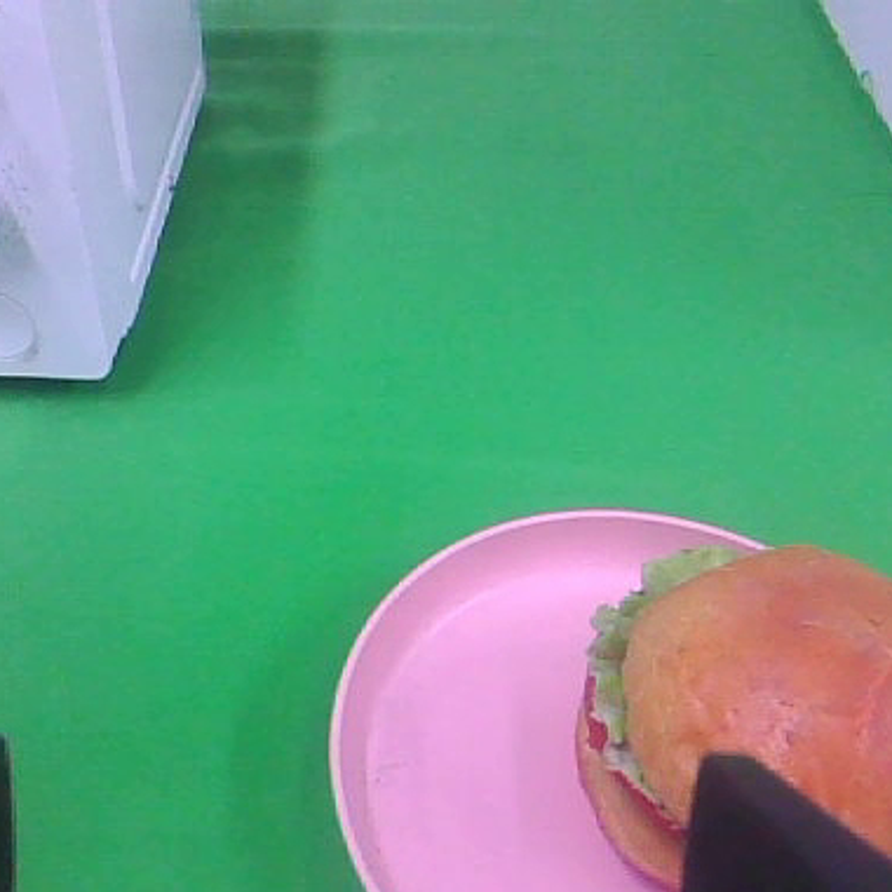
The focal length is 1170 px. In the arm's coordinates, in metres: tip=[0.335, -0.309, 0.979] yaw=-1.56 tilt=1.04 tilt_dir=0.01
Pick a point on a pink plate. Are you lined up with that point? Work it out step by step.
Pink plate: pixel (456, 799)
Going straight down, the gripper lands: below the picture
Error right in the picture: about 0.039 m
Error up in the picture: about 0.120 m
Picture right, in the arm's axes = (cos(yaw), sin(yaw)) = (cos(-1.56), sin(-1.56)) = (0.011, -1.000)
Picture up, in the arm's axes = (-sin(yaw), cos(yaw)) = (1.000, 0.011)
Move = error right * picture right + error up * picture up = 0.039 * (0.011, -1.000) + 0.120 * (1.000, 0.011) = (0.120, -0.038) m
Goal = tip + move = (0.335, -0.309) + (0.120, -0.038) = (0.455, -0.347) m
Distance to move = sqrt(0.120^2 + (-0.038)^2) = 0.126 m
Lined up (within 0.02 m)? 0.126 >= 0.02, so no
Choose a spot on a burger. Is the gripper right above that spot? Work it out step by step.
Burger: pixel (796, 705)
Going straight down, the gripper lands: below the picture
Error right in the picture: about 0.120 m
Error up in the picture: about 0.105 m
Picture right, in the arm's axes = (cos(yaw), sin(yaw)) = (cos(-1.56), sin(-1.56)) = (0.011, -1.000)
Picture up, in the arm's axes = (-sin(yaw), cos(yaw)) = (1.000, 0.011)
Move = error right * picture right + error up * picture up = 0.120 * (0.011, -1.000) + 0.105 * (1.000, 0.011) = (0.106, -0.119) m
Goal = tip + move = (0.335, -0.309) + (0.106, -0.119) = (0.441, -0.428) m
Distance to move = sqrt(0.106^2 + (-0.119)^2) = 0.159 m
Lined up (within 0.02 m)? 0.159 >= 0.02, so no
